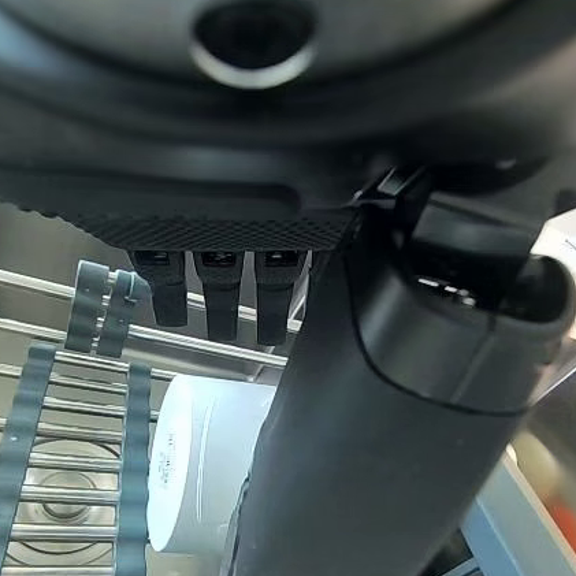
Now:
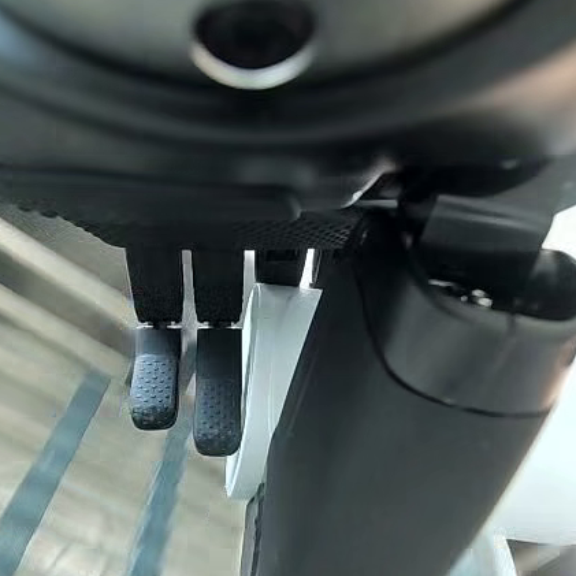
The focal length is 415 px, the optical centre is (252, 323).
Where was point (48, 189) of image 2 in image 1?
on the gripper
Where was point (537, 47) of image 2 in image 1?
on the gripper
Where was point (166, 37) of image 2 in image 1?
on the gripper
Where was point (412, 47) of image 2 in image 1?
on the gripper
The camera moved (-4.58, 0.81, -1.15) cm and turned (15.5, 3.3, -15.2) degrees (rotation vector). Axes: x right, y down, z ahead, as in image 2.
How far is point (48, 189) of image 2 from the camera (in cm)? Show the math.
Match in image 1: it moves with the camera, so can't triangulate
Estimated depth: about 5.6 cm
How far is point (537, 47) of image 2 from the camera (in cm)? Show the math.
Match in image 1: it moves with the camera, so can't triangulate
Estimated depth: about 4.2 cm
